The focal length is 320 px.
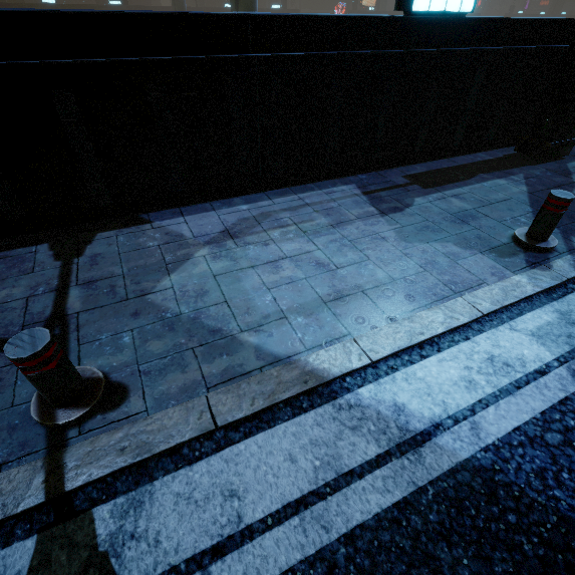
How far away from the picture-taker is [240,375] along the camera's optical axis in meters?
2.39

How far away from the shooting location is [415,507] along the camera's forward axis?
5.74 ft

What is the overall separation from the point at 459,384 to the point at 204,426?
1.86 m

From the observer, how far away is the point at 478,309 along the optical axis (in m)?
2.98

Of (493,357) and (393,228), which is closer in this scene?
(493,357)

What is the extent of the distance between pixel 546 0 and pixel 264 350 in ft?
379

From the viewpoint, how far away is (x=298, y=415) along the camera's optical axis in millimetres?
2187

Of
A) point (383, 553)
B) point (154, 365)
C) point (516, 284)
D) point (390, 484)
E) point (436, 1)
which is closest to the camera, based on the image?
point (383, 553)

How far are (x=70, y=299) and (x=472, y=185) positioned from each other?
5744mm

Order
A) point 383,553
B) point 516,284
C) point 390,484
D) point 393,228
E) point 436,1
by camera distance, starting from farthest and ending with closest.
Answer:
point 436,1, point 393,228, point 516,284, point 390,484, point 383,553

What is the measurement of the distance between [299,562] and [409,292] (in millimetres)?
2382

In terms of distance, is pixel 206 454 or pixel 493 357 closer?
pixel 206 454

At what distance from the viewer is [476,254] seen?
12.2ft

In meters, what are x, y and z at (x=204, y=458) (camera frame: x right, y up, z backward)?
(-0.52, -1.07, -1.96)

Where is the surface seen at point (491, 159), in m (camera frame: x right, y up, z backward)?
(3.86, 2.43, -6.20)

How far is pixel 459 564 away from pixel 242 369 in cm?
167

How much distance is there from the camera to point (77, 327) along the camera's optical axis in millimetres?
2735

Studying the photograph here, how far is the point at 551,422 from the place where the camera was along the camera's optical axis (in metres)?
2.15

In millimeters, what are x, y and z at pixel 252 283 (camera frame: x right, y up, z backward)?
(-353, 36, -3232)

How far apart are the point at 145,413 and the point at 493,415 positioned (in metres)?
2.38

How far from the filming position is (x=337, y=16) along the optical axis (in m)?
4.12

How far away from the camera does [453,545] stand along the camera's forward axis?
63.8 inches

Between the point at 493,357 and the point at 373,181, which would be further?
the point at 373,181
